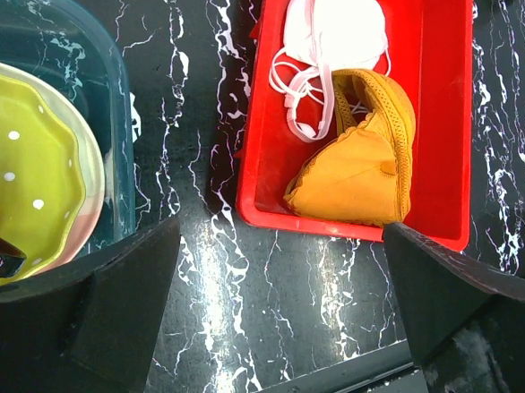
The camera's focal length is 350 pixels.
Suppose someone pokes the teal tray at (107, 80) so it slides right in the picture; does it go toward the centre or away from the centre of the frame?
toward the centre
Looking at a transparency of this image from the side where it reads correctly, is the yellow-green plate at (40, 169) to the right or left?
left
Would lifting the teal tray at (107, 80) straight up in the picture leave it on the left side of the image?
yes
